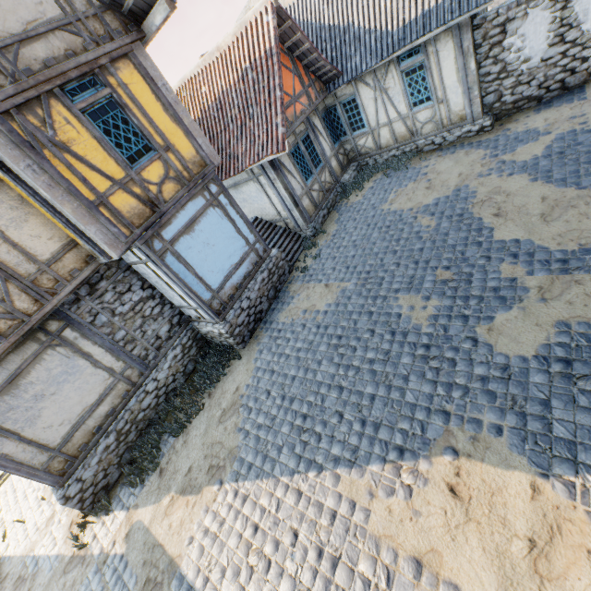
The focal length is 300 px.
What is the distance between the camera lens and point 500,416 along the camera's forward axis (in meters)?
4.39

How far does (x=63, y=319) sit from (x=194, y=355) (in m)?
3.49

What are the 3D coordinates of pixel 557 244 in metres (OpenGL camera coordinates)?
(5.17, 1.01, -5.84)

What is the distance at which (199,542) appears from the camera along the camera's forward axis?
5.41 meters

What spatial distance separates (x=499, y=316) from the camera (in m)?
5.45

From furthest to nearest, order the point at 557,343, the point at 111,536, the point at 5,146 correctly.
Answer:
1. the point at 111,536
2. the point at 5,146
3. the point at 557,343

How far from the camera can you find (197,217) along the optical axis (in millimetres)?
7770

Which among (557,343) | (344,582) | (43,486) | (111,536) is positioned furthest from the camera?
(43,486)

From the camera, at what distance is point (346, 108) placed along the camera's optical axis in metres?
11.6

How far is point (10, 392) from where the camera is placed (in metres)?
6.25

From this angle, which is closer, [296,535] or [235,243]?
[296,535]

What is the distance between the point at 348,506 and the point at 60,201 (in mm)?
7486

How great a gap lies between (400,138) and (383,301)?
790cm

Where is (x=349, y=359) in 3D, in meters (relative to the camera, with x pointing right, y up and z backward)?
(1.19, -1.41, -6.49)

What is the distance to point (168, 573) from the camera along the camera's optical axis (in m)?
5.30

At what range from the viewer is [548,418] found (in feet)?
13.4

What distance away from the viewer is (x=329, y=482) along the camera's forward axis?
4.98 meters

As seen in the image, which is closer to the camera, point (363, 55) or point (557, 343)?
point (557, 343)

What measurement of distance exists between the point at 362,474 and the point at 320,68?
11964 mm

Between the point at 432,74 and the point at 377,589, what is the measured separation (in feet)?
42.3

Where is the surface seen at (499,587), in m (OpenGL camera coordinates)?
(2.29, -3.29, -3.32)

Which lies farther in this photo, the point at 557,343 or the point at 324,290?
the point at 324,290

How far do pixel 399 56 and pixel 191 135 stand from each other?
7349mm
